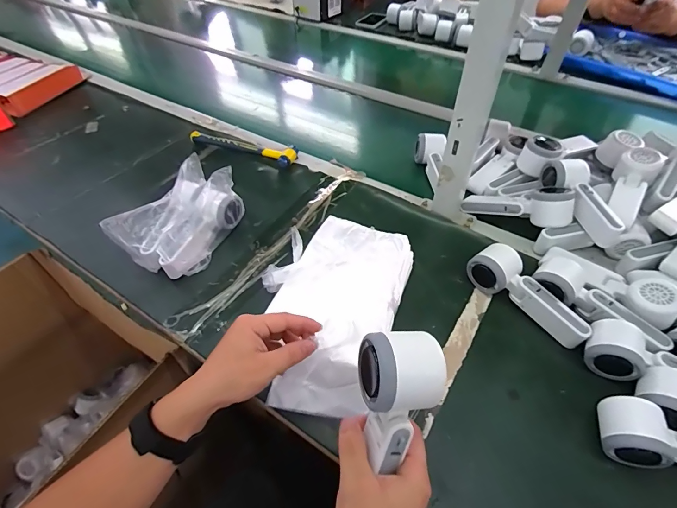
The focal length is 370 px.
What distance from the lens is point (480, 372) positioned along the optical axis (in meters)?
0.466

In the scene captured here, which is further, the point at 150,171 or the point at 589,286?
the point at 150,171

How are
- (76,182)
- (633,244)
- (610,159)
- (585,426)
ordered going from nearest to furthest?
1. (585,426)
2. (633,244)
3. (610,159)
4. (76,182)

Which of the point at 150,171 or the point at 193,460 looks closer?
the point at 193,460

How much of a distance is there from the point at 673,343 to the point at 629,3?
1.003 metres

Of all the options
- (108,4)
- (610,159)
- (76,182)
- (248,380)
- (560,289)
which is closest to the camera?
(248,380)

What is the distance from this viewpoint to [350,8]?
141.6 centimetres

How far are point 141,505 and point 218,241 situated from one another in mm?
365

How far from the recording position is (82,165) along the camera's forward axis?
76.8cm

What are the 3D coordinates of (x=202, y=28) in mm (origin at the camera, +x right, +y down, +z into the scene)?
(-617, -1022, 1671)

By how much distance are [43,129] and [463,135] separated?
93.5 cm

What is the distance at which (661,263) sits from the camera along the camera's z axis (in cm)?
52.3

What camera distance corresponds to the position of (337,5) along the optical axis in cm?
135.1

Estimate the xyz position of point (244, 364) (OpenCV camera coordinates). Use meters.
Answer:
(-0.088, 0.103, 0.347)

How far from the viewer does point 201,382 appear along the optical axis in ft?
1.149

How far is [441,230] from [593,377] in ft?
0.944

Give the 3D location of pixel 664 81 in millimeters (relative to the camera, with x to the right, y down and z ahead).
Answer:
(813, -429, 921)

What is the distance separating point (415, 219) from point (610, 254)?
0.990ft

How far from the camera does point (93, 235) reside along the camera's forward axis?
65.6 centimetres

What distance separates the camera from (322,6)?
127.4cm

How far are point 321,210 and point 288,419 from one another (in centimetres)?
35.2

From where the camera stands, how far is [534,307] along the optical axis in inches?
19.43

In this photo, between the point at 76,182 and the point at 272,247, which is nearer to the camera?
the point at 272,247
